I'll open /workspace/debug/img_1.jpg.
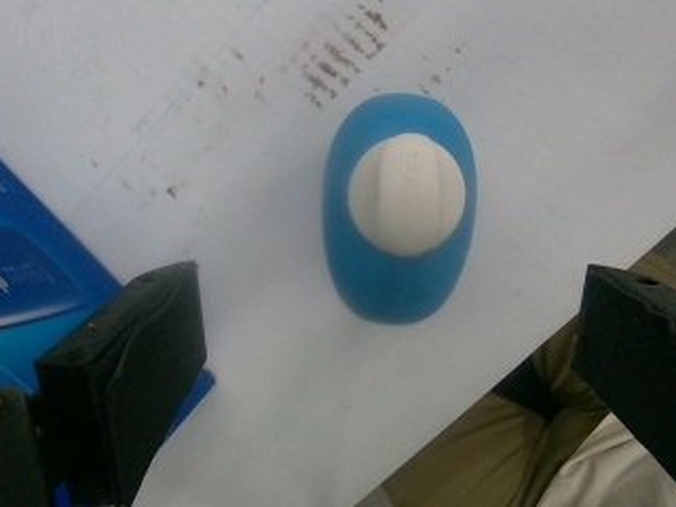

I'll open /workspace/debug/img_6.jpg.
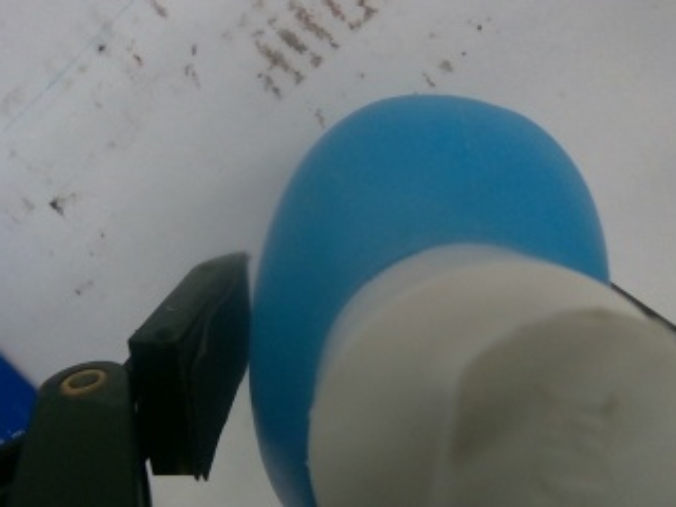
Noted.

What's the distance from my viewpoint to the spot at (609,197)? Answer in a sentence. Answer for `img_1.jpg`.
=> In camera coordinates, the spot at (609,197) has a depth of 30.6 centimetres.
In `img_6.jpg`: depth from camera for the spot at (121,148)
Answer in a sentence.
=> The z-distance from the camera to the spot at (121,148) is 21.6 centimetres.
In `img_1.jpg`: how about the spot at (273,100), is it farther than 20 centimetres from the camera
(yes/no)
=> yes
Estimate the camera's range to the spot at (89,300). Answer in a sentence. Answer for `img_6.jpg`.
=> Looking through the camera, the spot at (89,300) is about 22.7 centimetres away.
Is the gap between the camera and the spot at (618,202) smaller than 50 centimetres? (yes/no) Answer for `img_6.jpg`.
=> yes
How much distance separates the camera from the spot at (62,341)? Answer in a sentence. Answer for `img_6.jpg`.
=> The range from the camera to the spot at (62,341) is 23.0 centimetres.
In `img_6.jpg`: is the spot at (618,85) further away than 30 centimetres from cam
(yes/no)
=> no
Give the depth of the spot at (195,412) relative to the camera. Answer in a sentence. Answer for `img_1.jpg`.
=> The spot at (195,412) lies at roughly 34.0 centimetres from the camera.
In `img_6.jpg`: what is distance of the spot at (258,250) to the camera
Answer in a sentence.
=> The depth at the spot at (258,250) is 22.5 centimetres.
